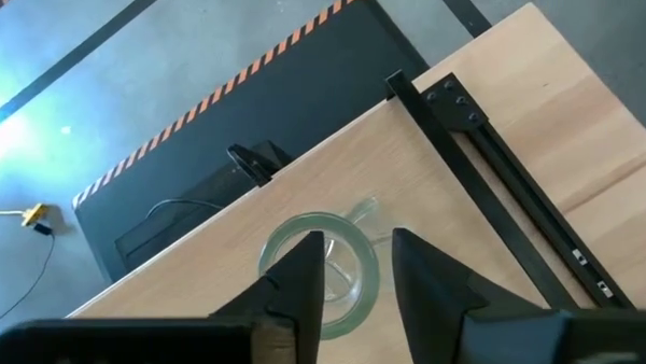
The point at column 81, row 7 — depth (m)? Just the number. 1.63
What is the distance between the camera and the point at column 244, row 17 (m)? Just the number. 1.43
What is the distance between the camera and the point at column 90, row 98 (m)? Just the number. 1.56
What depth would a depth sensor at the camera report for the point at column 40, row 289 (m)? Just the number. 1.49
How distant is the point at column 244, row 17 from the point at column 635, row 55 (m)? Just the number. 1.39
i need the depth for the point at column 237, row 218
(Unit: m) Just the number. 0.24
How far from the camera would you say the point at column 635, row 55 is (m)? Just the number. 1.11
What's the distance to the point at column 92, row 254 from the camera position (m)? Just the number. 1.45
